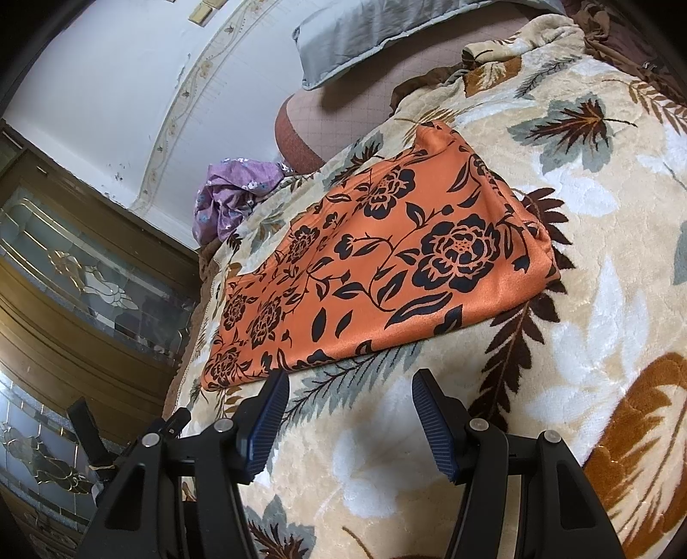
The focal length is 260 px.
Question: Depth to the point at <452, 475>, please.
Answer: About 6.2 cm.

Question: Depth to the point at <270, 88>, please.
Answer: About 61.6 cm.

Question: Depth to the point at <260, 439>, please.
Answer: About 7.6 cm.

